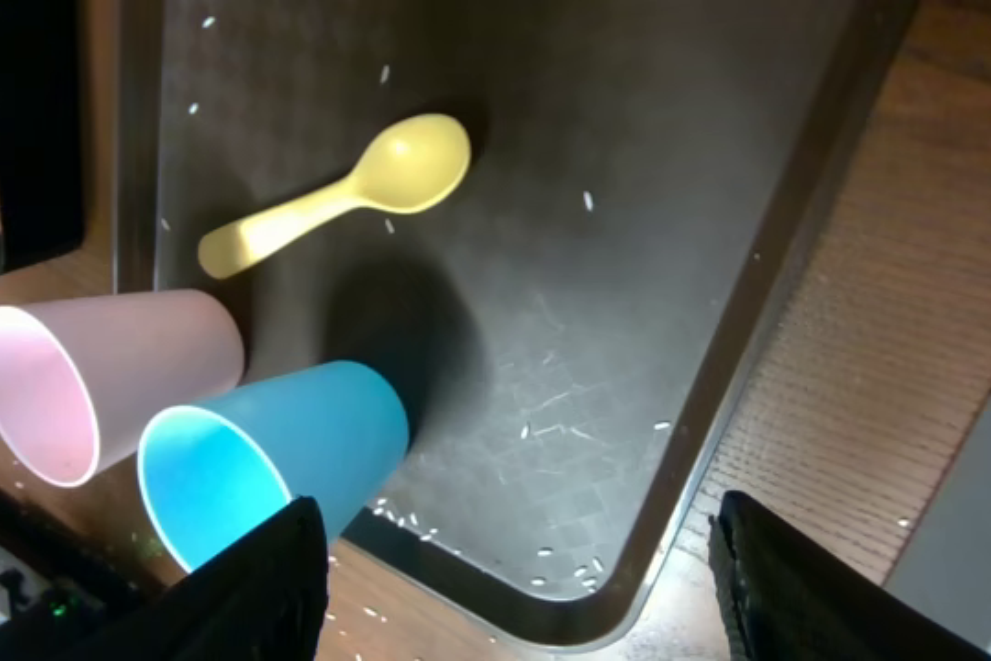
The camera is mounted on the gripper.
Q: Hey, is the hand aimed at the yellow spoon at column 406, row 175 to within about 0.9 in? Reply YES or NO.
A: NO
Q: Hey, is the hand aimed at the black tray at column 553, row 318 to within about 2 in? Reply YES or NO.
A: YES
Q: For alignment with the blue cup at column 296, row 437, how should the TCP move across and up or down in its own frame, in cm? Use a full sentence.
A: To center the blue cup at column 296, row 437 on the tool axis, the gripper moves 7.4 cm left and 4.9 cm down.
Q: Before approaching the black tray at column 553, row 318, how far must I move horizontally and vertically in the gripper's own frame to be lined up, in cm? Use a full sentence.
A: The alignment correction needed for the black tray at column 553, row 318 in the gripper frame is 1.6 cm right and 2.0 cm down.
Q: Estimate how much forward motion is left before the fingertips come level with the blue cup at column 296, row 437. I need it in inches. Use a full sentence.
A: The blue cup at column 296, row 437 lies ahead of the gripper tips, along the gripper axis, by 3.9 in.
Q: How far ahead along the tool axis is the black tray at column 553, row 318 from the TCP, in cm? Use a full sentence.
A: The gripper's remaining advance to be level with the black tray at column 553, row 318 is 13.7 cm.
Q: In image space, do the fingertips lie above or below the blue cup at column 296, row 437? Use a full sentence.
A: In the shot, the fingertips are below the blue cup at column 296, row 437.
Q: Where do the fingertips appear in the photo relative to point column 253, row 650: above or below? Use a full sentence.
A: The fingertips appear above point column 253, row 650 in the photo.
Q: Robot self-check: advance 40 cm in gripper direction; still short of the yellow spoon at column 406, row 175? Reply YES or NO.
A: NO
